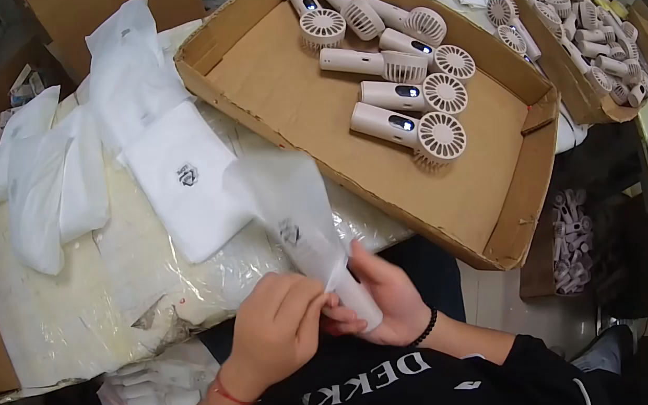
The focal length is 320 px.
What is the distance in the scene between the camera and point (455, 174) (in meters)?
0.384

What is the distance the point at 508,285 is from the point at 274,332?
3.764 ft

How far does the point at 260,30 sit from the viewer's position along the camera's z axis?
0.416 metres

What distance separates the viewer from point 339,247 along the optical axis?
0.301 metres

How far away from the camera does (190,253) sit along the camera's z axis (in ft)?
1.113

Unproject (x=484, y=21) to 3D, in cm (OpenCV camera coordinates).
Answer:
(30.8, -33.4, 47.8)

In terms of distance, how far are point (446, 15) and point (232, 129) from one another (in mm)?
347

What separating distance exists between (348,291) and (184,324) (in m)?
0.191

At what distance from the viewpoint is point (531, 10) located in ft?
1.340

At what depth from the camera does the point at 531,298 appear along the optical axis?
0.947 m

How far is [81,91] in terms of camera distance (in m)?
0.400

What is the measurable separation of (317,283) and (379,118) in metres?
0.206

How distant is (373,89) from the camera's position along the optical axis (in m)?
0.378

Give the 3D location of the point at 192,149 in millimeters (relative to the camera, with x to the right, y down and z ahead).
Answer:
(-160, -64, 365)

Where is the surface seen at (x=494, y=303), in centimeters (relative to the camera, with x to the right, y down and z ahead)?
(65.5, 39.0, 105.9)

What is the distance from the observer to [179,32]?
1.396 ft

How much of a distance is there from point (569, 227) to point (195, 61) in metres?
1.202
